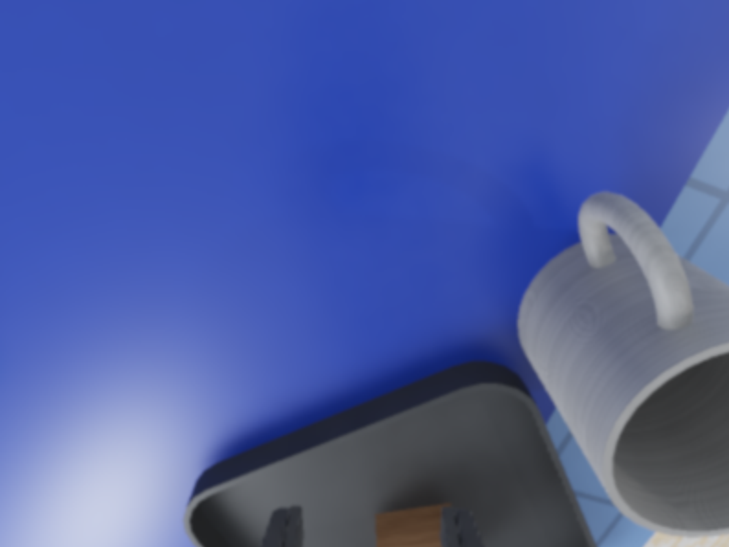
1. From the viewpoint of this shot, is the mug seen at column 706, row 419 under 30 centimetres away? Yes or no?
yes
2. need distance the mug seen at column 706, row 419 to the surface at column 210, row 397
About 22.6 centimetres.
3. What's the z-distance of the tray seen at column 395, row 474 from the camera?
I'd estimate 28.1 centimetres.
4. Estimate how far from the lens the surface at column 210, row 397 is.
26.3 centimetres from the camera.
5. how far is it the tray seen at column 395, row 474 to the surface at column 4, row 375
Around 20.9 centimetres.
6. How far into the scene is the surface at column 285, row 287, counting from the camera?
Looks like 24.1 centimetres.
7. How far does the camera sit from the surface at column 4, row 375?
That's 25.5 centimetres.
